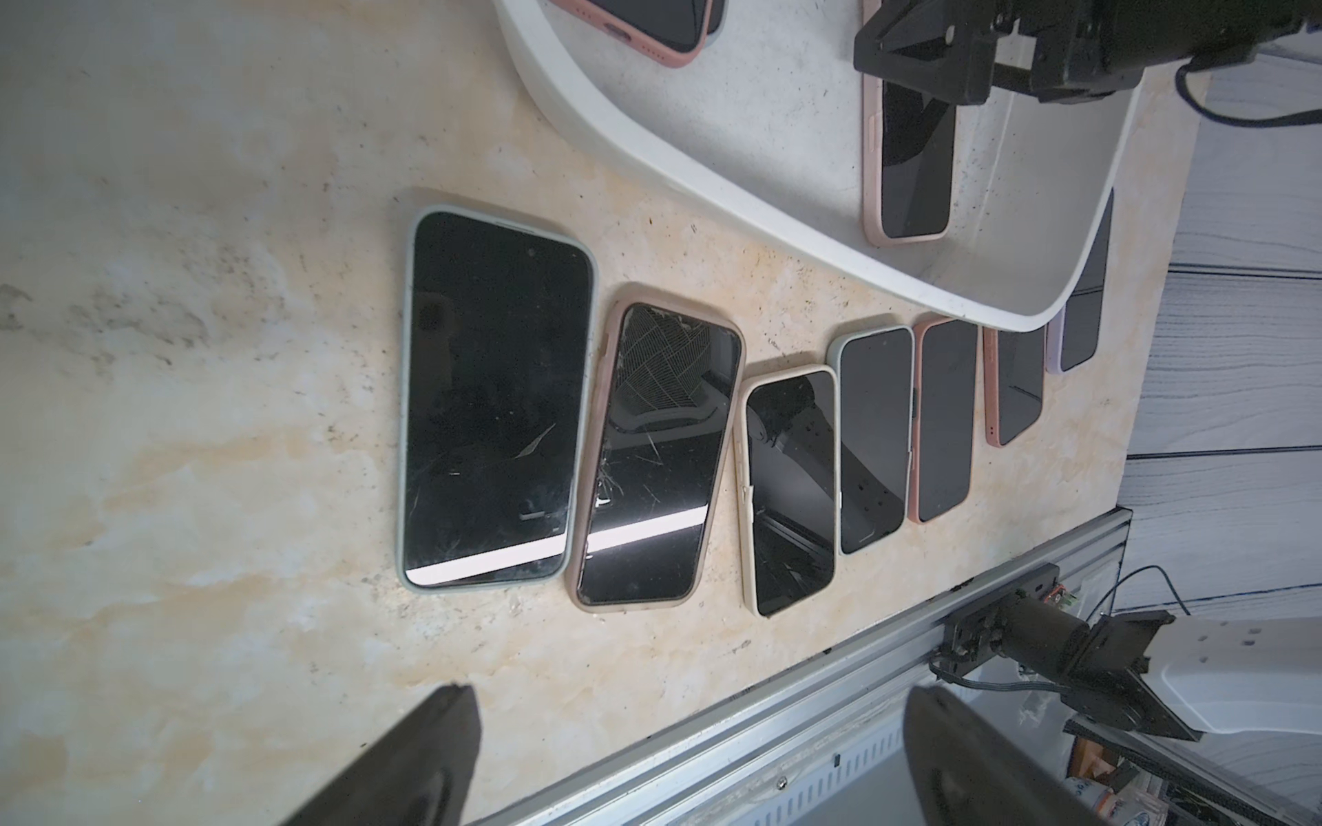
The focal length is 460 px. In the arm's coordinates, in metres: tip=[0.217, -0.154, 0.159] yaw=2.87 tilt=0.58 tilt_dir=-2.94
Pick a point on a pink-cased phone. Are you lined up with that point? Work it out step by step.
Pink-cased phone: pixel (644, 44)
Where the gripper would land: (521, 490)
Gap right in the picture ≈ 0.058 m
Gap up in the picture ≈ 0.176 m
Picture right, in the arm's axes = (cos(yaw), sin(yaw)) = (cos(2.87), sin(2.87)) = (-0.963, 0.268)
Picture up, in the arm's axes = (-sin(yaw), cos(yaw)) = (-0.268, -0.963)
Move = gap right × picture right + gap up × picture up = 0.058 × (-0.963, 0.268) + 0.176 × (-0.268, -0.963) = (-0.103, -0.154) m
New position = tip + move = (0.217, -0.154) + (-0.103, -0.154) = (0.114, -0.308) m
Distance to move = √((-0.103)² + (-0.154)²) = 0.185 m
Lined up (within 0.02 m)? 0.185 ≥ 0.02, so no
